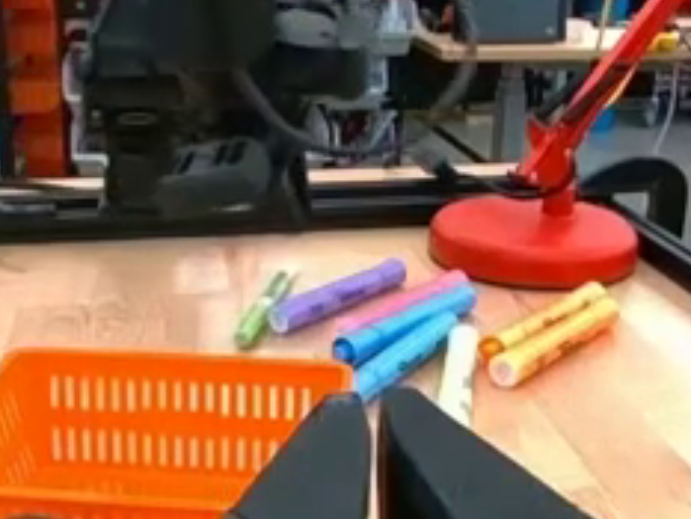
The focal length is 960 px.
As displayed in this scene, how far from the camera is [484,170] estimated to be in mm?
859

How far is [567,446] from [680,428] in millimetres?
62

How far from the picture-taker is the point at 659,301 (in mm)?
645

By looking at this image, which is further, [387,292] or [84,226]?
[84,226]

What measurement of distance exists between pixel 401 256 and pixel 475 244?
64mm

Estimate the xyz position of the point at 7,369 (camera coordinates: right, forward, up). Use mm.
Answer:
(-148, 411, -48)

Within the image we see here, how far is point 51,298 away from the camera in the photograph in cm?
62.5

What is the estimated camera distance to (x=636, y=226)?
742 mm

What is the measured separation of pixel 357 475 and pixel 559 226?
2.112ft

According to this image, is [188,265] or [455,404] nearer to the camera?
[455,404]

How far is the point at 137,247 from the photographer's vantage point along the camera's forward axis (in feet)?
2.375

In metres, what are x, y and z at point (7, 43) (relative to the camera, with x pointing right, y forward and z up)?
(-0.870, 2.418, 0.556)

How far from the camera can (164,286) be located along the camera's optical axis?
2.143ft

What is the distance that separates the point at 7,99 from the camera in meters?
2.451

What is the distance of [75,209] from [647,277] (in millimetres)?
432

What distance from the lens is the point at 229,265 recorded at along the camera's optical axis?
69.4 centimetres

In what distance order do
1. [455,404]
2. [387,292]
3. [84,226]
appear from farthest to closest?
[84,226] > [387,292] > [455,404]

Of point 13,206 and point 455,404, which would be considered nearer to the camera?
point 455,404

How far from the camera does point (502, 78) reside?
241.4 centimetres

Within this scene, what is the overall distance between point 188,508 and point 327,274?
360 millimetres

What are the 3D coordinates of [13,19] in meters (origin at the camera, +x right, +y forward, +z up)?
(-0.848, 2.397, 0.611)

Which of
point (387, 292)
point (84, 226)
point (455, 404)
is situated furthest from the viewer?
point (84, 226)

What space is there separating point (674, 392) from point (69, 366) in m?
0.314
